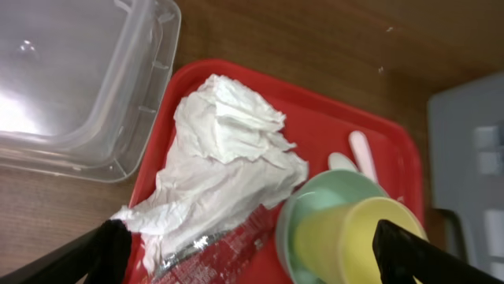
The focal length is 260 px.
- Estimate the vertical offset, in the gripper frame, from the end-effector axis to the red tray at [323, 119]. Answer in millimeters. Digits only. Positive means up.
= -34
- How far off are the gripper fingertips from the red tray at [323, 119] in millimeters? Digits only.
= 224
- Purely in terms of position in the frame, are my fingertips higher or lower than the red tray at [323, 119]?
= lower
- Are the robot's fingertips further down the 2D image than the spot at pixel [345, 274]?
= no
